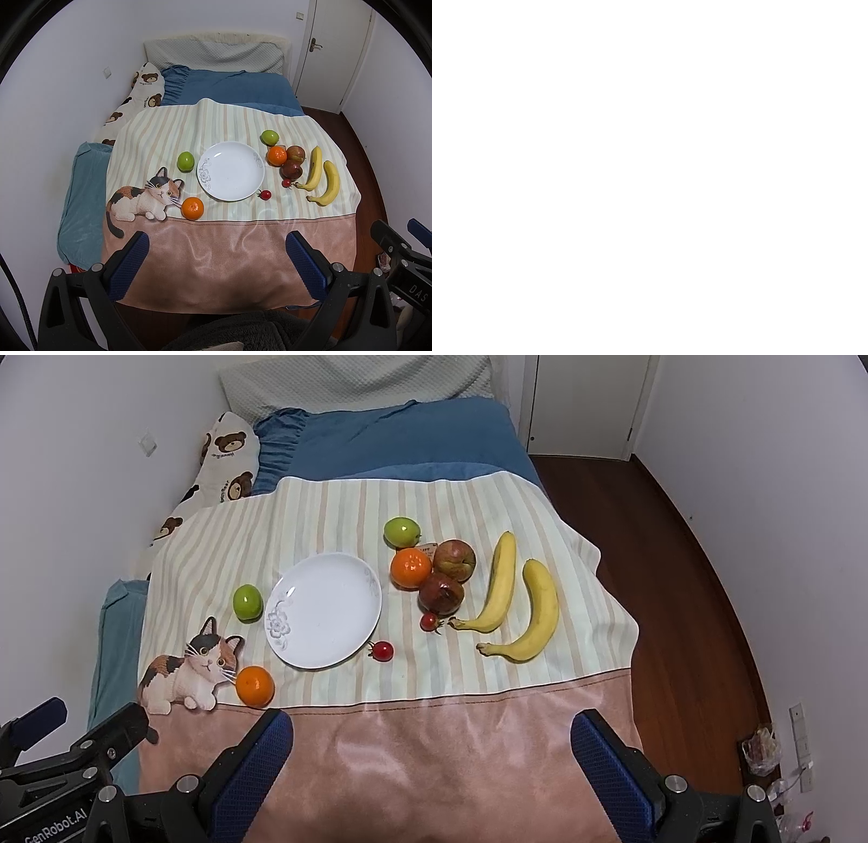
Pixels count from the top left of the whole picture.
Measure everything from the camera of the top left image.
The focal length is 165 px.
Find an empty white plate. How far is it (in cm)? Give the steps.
Location: (231, 171)
Opposite edges: (198, 161), (262, 182)
Span in pixels = √((262 − 198)² + (182 − 161)²) = 67 px
Real span ≈ 19.4 cm
Depth = focal length × real span ÷ span in pixels = 165 × 19.4 ÷ 67 = 47.8 cm
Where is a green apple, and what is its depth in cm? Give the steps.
Location: (186, 161)
Opposite edges: (186, 151), (186, 172)
Span in pixels = 172 − 151 = 21 px
Real span ≈ 6.1 cm
Depth = focal length × real span ÷ span in pixels = 165 × 6.1 ÷ 21 = 47.9 cm
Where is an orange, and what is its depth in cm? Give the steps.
Location: (192, 208)
Opposite edges: (184, 217), (201, 200)
Span in pixels = √((201 − 184)² + (217 − 200)²) = 24 px
Real span ≈ 6.0 cm
Depth = focal length × real span ÷ span in pixels = 165 × 6.0 ÷ 24 = 41.2 cm
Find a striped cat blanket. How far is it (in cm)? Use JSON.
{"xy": [173, 126], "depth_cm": 53.6}
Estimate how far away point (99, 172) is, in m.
0.714
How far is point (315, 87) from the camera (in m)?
1.458
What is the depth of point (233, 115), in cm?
56.1
